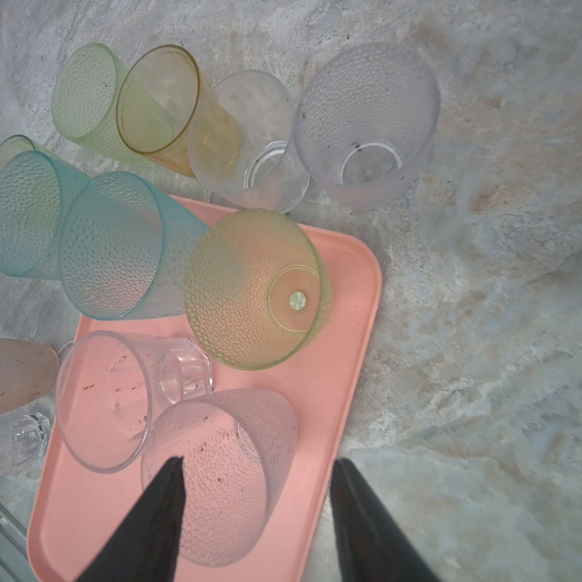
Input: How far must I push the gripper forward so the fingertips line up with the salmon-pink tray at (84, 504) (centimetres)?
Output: 14.3 centimetres.
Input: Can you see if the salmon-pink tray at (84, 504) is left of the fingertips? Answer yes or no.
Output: Yes.
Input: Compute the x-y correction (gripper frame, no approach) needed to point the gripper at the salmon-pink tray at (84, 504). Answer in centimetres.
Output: 17.2 centimetres left, then 23.9 centimetres down.
